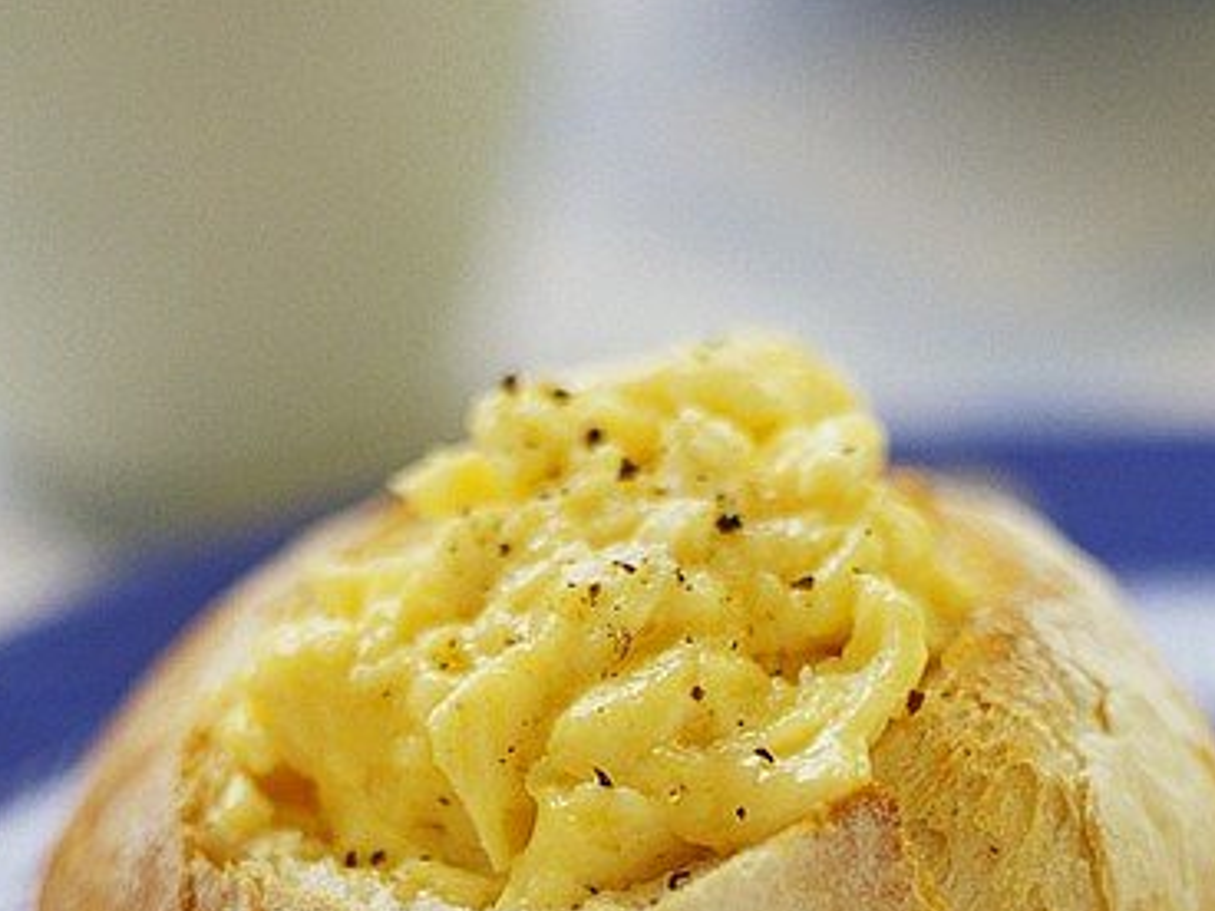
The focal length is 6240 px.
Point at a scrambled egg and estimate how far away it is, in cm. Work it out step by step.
Location: (595, 641)
Edge pixels: (196, 823), (922, 496)
Apparent size = sqrt((922 - 196)^2 + (823 - 496)^2) = 796 px
Actual size: about 6.6 cm
Distance = focal length * actual size / apparent size = 6240 * 6.6 / 796 = 51.7 cm
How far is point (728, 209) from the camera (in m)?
0.783
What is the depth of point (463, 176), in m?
0.706
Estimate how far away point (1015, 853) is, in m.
0.506
